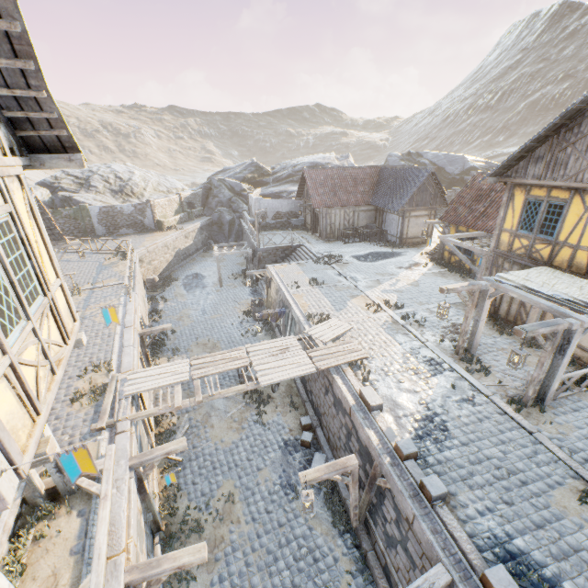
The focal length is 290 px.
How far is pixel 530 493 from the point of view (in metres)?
6.66

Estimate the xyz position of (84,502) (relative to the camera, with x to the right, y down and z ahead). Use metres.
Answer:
(-4.80, 4.76, 6.72)

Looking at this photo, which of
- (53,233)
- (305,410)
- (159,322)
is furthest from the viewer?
(159,322)

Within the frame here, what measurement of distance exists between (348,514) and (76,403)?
367 inches

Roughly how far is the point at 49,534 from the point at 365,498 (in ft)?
24.8

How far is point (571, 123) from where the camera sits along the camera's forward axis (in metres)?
9.66

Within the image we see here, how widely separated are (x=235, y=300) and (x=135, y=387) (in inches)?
550

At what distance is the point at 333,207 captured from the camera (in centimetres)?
2581

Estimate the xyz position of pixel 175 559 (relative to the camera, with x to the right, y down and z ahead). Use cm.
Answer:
(-227, 508, 561)

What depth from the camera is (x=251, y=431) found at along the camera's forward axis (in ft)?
40.2

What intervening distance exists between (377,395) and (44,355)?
803 cm

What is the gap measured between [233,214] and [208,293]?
1604 cm

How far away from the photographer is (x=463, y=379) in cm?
1005

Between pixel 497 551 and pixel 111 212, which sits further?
pixel 111 212

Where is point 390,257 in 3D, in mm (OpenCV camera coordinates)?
(7195, -2719, 22031)

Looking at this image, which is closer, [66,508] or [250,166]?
[66,508]

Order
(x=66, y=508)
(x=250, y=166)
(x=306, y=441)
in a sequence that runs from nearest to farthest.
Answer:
(x=66, y=508) → (x=306, y=441) → (x=250, y=166)

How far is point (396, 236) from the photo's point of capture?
2481cm

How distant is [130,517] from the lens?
6402mm

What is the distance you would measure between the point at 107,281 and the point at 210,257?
1536cm

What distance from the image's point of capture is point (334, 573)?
8.02 m

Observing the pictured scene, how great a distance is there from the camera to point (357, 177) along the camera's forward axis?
27484mm

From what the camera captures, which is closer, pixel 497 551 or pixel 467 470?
pixel 497 551
